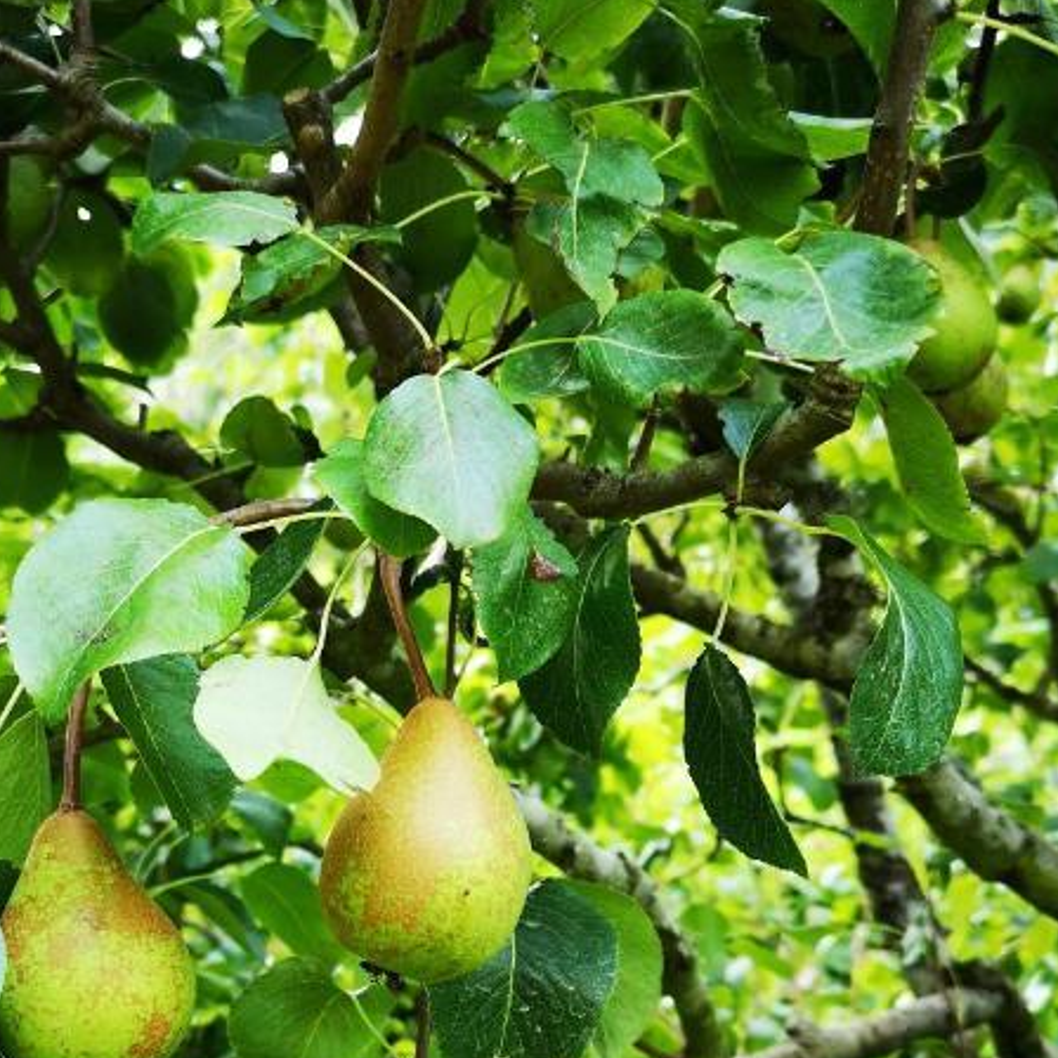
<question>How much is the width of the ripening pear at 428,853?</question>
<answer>5.9 cm.</answer>
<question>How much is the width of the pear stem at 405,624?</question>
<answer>0.4 cm.</answer>
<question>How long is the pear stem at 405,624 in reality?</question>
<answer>4.4 cm.</answer>
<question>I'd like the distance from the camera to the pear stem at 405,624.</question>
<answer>70.9 cm.</answer>
